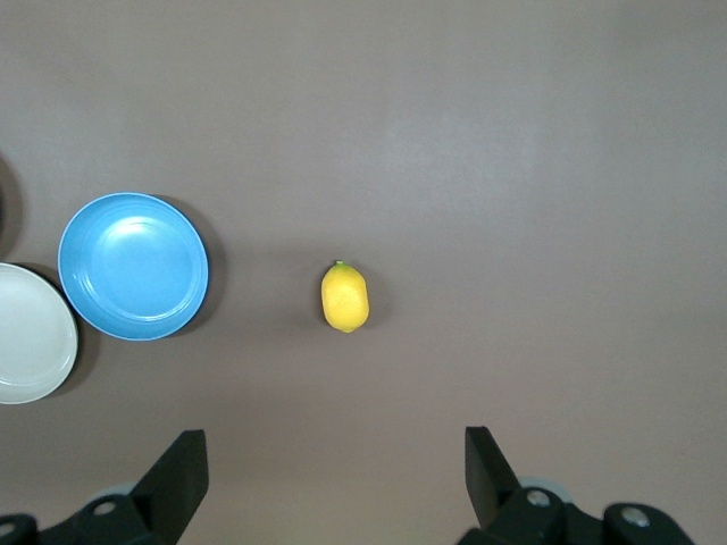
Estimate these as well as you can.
What is the maximum extent of the lemon at [347, 295]?
9.4cm.
the lemon at [347, 295] broader than 8.4cm
Reply YES or NO.
NO.
Estimate depth: the blue plate at [132, 265].
59.4cm.
the depth at the beige-pink plate at [28, 332]?
60.7cm.
Along the viewing direction, how far away is the lemon at [347, 295]?
54.4cm.
